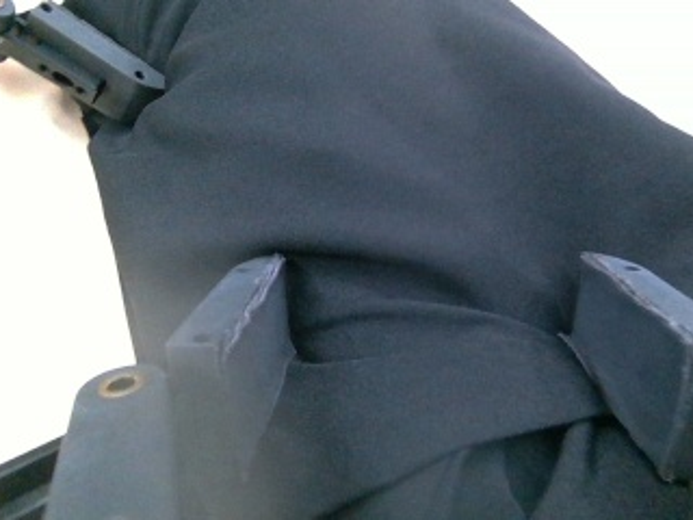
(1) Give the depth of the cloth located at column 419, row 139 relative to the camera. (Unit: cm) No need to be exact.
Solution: about 12 centimeters
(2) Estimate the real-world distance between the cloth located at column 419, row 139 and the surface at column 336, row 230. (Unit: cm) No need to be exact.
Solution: about 4 centimeters
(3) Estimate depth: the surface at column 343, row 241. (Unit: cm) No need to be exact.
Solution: about 10 centimeters
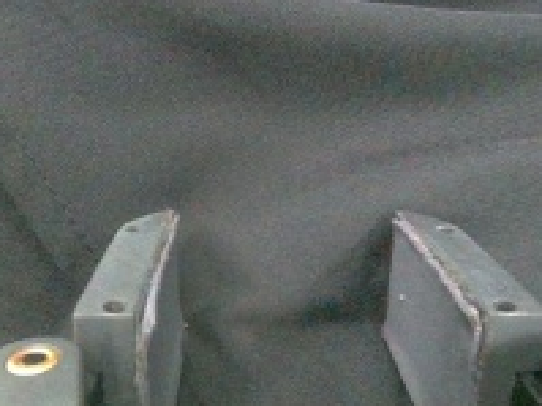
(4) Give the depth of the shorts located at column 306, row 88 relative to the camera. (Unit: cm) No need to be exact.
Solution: about 16 centimeters
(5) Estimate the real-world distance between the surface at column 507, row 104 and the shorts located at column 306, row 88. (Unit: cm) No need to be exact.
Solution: about 6 centimeters
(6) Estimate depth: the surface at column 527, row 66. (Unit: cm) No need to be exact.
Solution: about 17 centimeters
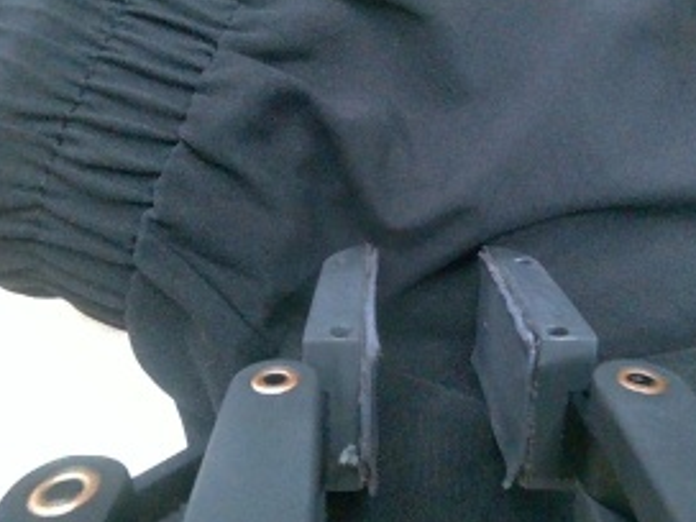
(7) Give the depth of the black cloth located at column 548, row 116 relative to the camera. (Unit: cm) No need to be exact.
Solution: about 12 centimeters
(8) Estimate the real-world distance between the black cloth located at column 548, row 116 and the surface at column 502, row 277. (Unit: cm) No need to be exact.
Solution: about 5 centimeters
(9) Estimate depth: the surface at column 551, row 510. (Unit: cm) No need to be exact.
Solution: about 9 centimeters
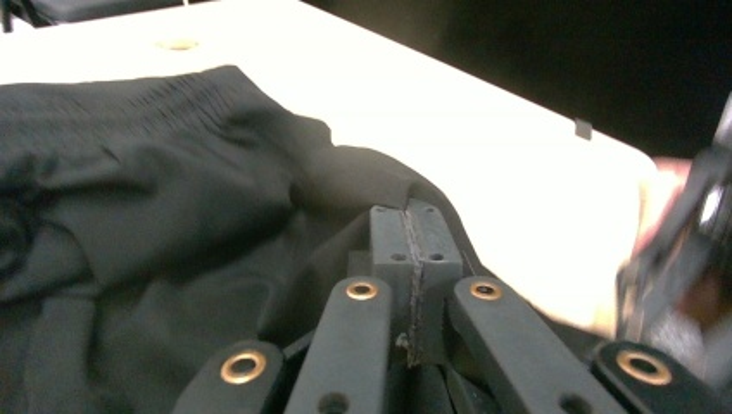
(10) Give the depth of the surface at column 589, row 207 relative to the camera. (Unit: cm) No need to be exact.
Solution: about 34 centimeters
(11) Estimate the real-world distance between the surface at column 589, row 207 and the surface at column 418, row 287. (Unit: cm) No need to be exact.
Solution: about 33 centimeters
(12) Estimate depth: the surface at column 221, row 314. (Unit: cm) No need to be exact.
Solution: about 20 centimeters
